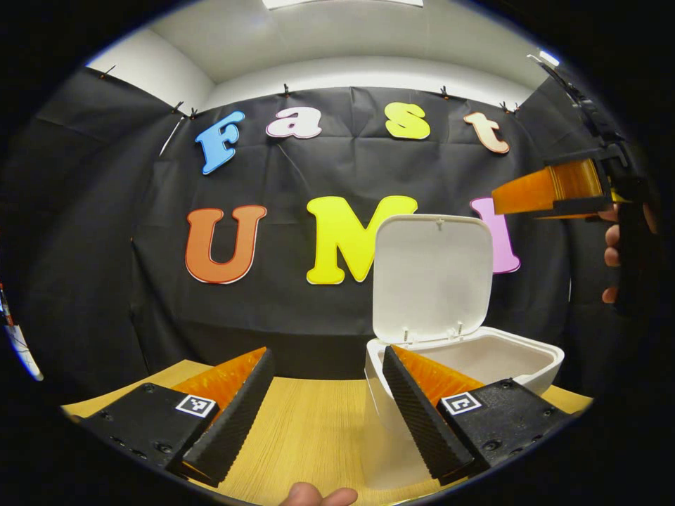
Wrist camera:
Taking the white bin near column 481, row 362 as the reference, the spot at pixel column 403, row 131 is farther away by 0.457 m.
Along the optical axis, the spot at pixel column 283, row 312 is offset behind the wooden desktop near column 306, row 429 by 0.263 m.
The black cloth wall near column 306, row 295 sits 0.593 m from the camera.
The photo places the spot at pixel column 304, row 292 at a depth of 0.596 m.
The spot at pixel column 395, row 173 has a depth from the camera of 0.686 m.
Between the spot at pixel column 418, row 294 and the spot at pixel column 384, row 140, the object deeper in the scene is the spot at pixel column 384, row 140.
